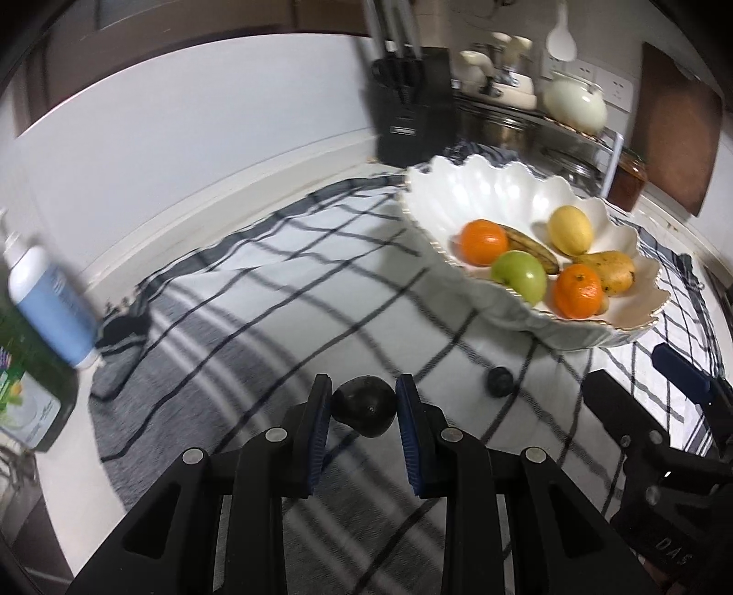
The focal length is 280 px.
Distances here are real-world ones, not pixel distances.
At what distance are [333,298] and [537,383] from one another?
6.89 inches

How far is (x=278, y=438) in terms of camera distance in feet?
0.238

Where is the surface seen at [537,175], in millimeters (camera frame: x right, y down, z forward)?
(337, -263, 424)

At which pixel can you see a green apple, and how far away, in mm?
(520, 277), 179 mm

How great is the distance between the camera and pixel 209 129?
0.245 m

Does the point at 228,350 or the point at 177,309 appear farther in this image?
the point at 177,309

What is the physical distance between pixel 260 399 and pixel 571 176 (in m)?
0.728

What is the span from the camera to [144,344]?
0.657 ft

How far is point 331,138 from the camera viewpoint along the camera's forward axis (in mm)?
398

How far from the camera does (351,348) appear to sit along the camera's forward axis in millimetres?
200

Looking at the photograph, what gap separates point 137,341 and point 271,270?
148 mm

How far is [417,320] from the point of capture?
0.707 feet

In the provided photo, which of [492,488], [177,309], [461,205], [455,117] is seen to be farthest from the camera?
[455,117]

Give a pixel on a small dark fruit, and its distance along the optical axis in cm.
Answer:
[498,381], 16.5 cm

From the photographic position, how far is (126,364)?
0.583 ft

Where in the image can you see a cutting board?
(674, 151)

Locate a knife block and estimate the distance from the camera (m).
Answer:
[408,110], 0.367 m

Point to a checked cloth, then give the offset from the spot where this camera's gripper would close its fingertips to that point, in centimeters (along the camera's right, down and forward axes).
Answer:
(257, 321), offset (-8.6, -2.7, 8.9)

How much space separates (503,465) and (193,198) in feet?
1.216

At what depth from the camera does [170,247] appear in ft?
0.878

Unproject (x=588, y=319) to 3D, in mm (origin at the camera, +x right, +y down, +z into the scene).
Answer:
(193, 7, 186)

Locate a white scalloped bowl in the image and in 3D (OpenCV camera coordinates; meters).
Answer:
(463,202), at (0.116, -0.127, 0.296)

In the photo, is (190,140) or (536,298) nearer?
(536,298)
